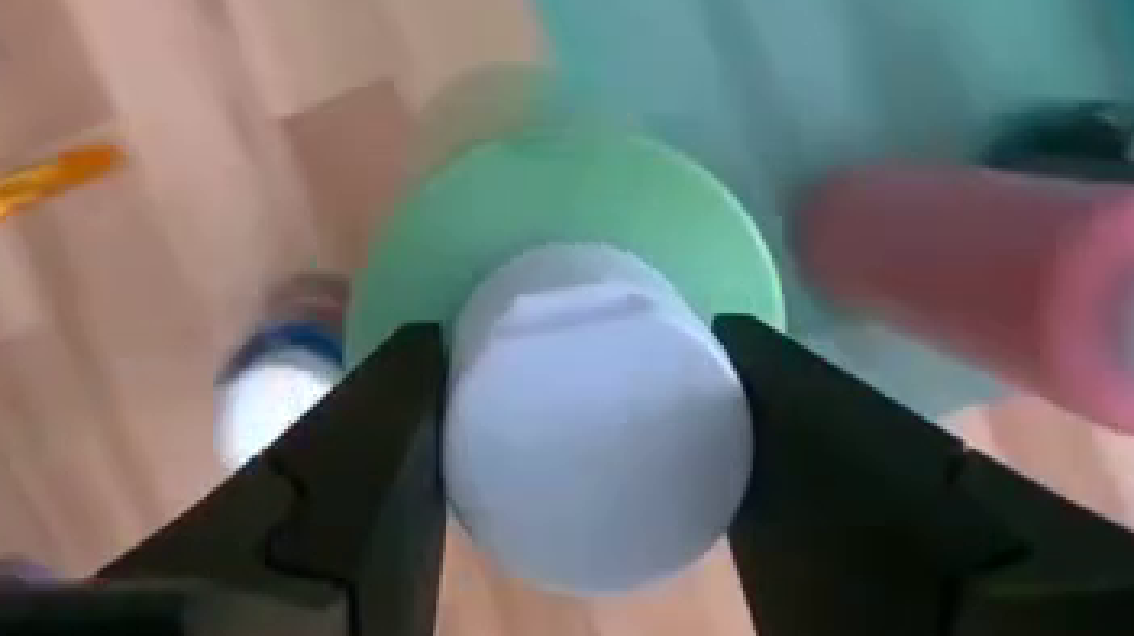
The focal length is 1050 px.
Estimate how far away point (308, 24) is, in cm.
32.0
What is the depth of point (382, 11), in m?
0.321
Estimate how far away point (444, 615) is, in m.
0.336
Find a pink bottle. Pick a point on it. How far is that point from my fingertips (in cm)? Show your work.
Where the fingertips would meet: at (595, 356), depth ≈ 10.9 cm
Pink bottle: at (1100, 288), depth ≈ 20.1 cm
Forward = object depth - fingertip depth = 20.1 - 10.9 = 9.2 cm
Right of the fingertips ≈ 10.7 cm
Down from the fingertips ≈ 0.3 cm
Distance = sqrt(forward^2 + right^2 + down^2) = sqrt(9.2^2 + 10.7^2 + 0.3^2) = 14.1 cm
